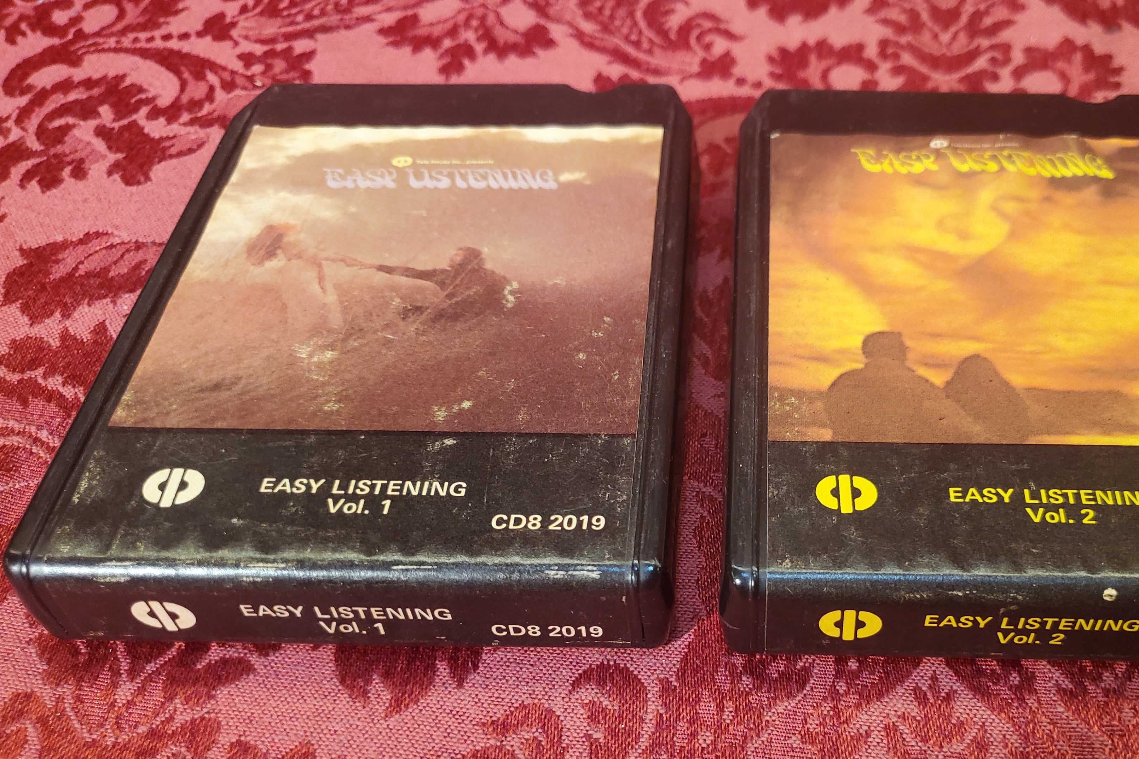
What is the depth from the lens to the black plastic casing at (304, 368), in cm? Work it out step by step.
Edges: (2, 559), (673, 555)
Physical size across the view ~ 13.3 cm
Apparent size = sqrt((673 - 2)**2 + (559 - 555)**2) = 671 px
Focal length ~ 1070 px
Depth = focal length * physical size / apparent size = 1070 * 13.3 / 671 = 21.2 cm
